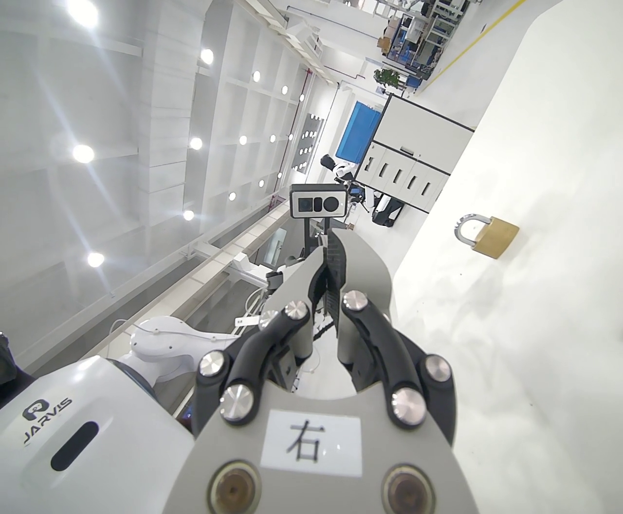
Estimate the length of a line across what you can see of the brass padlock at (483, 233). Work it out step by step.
Real size ≈ 4.3 cm
Endpoints: (476, 251), (491, 216)
Apparent size = √((491 − 476)² + (251 − 216)²) = 38 px
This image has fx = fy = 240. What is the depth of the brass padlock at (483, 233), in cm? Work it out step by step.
Depth = focal length × real size / apparent size = 240 × 4.3 / 38 = 27.2 cm
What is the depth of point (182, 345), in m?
0.511
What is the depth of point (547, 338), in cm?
17.4
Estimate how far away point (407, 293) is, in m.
0.505
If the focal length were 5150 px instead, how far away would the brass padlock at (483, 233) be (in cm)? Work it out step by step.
Depth = focal length × real size / apparent size = 5150 × 4.3 / 38 = 582.8 cm
